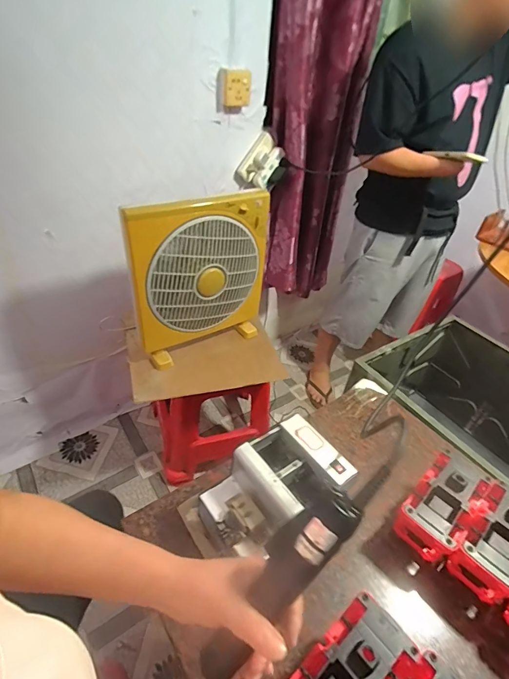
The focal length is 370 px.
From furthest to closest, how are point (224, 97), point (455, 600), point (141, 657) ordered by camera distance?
point (224, 97)
point (141, 657)
point (455, 600)

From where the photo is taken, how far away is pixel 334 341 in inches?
67.21

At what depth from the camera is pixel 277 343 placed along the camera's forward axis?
209.7 cm

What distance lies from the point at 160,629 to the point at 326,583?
74.4 centimetres

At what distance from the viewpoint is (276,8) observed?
113.7 cm

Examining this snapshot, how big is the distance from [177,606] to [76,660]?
0.078m

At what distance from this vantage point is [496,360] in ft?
3.564

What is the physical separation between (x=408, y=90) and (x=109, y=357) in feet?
4.222

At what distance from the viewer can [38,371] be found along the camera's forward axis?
4.148 feet

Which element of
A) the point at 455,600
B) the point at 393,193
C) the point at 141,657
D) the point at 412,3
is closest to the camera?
the point at 455,600

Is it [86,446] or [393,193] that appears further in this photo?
[86,446]

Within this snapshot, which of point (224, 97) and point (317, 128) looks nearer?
point (224, 97)

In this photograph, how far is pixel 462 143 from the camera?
113.9 cm

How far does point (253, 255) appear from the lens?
3.407ft

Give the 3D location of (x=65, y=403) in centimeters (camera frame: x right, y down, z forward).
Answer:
(-71.7, 24.3, 139.4)

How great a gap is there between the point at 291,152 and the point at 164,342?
0.817 m

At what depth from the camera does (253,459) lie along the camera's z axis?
497mm

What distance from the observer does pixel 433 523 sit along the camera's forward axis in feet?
1.684

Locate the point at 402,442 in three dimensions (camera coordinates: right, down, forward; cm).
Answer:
(29.2, 20.2, 72.3)

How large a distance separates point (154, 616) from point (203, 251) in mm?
1008

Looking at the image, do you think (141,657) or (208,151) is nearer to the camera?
(141,657)

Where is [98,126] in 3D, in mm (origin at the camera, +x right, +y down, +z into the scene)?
(-354, -483, 835)

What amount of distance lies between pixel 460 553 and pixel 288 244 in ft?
3.793
